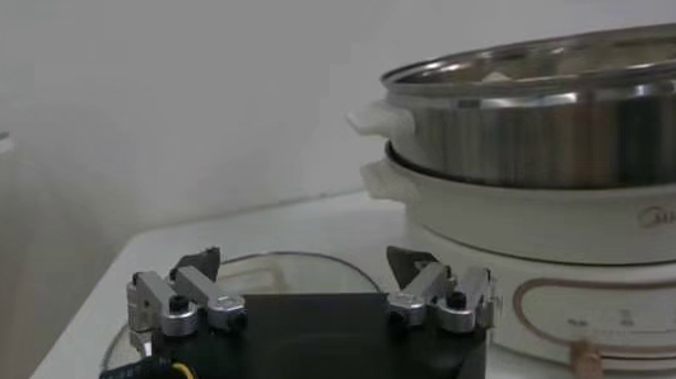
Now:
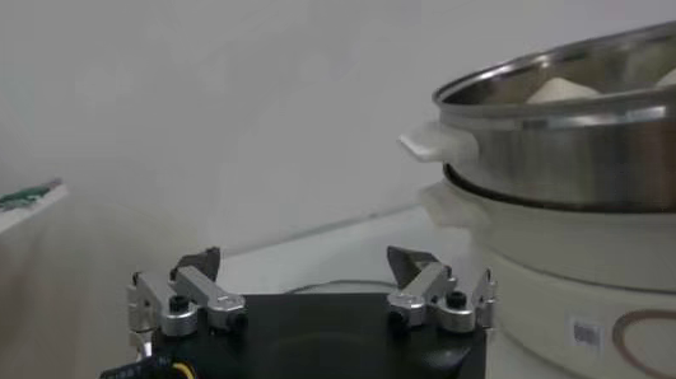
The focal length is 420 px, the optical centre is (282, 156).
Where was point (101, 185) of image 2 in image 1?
[50, 142]
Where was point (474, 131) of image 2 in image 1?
[412, 109]
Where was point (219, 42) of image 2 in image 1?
[184, 9]
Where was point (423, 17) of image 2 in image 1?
[386, 6]
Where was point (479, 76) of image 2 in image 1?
[426, 66]
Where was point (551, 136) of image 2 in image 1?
[477, 116]
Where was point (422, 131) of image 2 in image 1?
[366, 109]
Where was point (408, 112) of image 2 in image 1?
[363, 97]
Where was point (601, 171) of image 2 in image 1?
[515, 150]
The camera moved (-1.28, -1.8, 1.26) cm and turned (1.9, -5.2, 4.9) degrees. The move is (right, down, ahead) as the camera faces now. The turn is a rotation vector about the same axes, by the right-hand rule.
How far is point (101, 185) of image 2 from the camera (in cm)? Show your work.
In image 1: (50, 142)
Lens distortion: small
Corrected for the turn = (50, 142) rotated by (-1.9, 5.2, -4.9) degrees = (98, 174)
Shift in y = 174 − 185 = -11 px
Pixels from centre = 174 − 156 = 18 px
Depth = (focal length × move down − pixels from centre × move ahead) ÷ shift = (420 × (-1.8) − 18 × 1.26) ÷ (-11) = (-756 − 22.68) ÷ (-11) = -778.68 ÷ (-11) = 70.8 cm
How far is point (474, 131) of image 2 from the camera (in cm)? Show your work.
In image 1: (412, 109)
Lens distortion: small
Corrected for the turn = (412, 109) rotated by (-1.9, 5.2, -4.9) degrees = (450, 109)
Shift in x = 450 − 474 = -24 px
Pixels from centre = 450 − 282 = 168 px
Depth = (focal length × move right − pixels from centre × move ahead) ÷ shift = (420 × (-1.28) − 168 × 1.26) ÷ (-24) = (-537.6 − 211.68) ÷ (-24) = -749.28 ÷ (-24) = 31.2 cm
